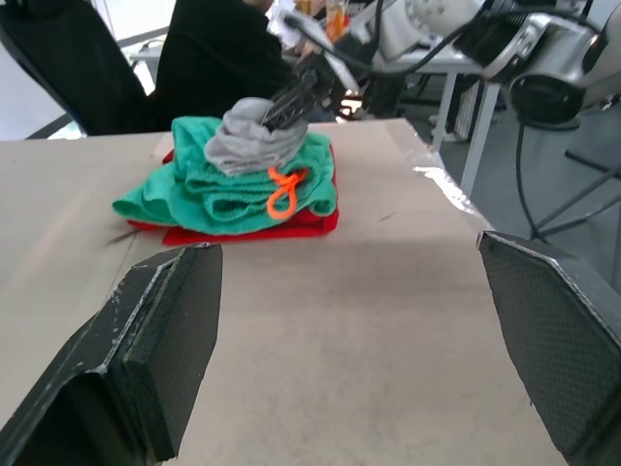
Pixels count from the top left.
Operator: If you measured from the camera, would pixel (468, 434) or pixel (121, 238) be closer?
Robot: Pixel (468, 434) is nearer.
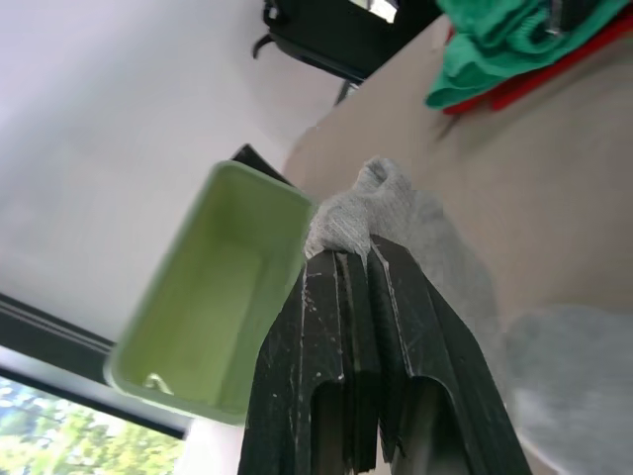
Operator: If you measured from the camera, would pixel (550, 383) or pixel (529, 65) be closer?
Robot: Pixel (550, 383) is nearer.
